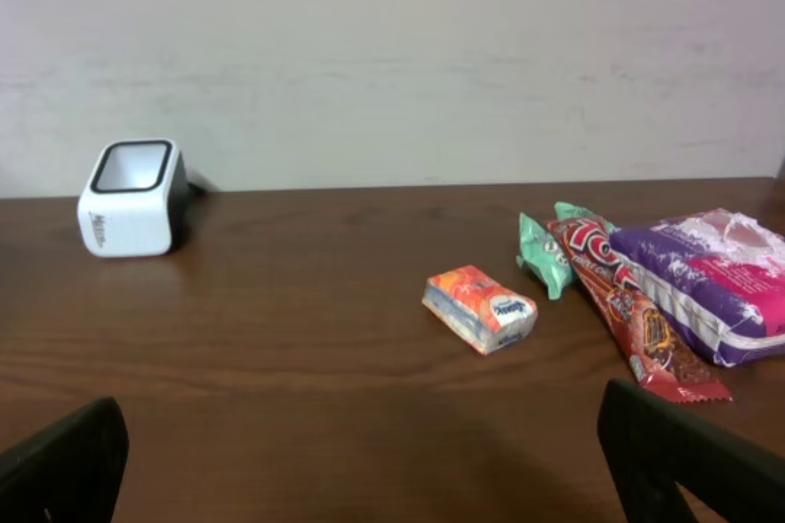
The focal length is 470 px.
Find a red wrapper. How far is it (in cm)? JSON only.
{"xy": [669, 369], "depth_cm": 30.9}
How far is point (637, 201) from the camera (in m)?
0.563
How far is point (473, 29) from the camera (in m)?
0.523
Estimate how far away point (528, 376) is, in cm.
32.7
